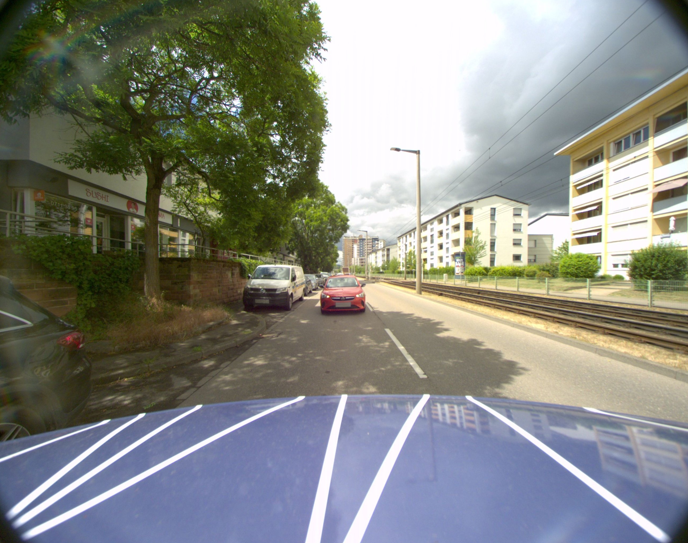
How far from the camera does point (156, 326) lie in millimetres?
5334

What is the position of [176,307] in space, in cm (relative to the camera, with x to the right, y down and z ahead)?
(-531, 113, 767)

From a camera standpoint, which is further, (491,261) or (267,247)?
(491,261)

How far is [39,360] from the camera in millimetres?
1854

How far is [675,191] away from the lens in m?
18.7

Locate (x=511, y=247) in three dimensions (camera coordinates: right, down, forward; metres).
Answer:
(29.61, -4.28, 42.80)

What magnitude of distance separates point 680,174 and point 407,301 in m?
22.8

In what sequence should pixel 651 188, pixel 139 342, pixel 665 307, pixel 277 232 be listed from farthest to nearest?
pixel 651 188, pixel 665 307, pixel 277 232, pixel 139 342

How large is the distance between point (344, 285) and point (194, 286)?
618cm

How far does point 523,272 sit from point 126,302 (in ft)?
117

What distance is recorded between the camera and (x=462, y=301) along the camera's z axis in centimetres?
1363

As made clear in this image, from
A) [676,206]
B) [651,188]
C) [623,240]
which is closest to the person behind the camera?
[676,206]

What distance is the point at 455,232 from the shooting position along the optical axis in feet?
153

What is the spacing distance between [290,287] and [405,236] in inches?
2823

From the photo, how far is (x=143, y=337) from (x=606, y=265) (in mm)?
33989

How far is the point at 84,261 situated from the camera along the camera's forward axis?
431cm

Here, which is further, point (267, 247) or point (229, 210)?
point (267, 247)

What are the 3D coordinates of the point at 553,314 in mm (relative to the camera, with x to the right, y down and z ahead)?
(8239, 1685, 9498)

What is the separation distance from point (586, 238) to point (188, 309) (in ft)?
120

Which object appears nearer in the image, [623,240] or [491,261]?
[623,240]

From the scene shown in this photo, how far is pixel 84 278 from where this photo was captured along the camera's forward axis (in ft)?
14.6

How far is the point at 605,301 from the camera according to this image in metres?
12.5

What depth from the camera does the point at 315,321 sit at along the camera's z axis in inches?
334
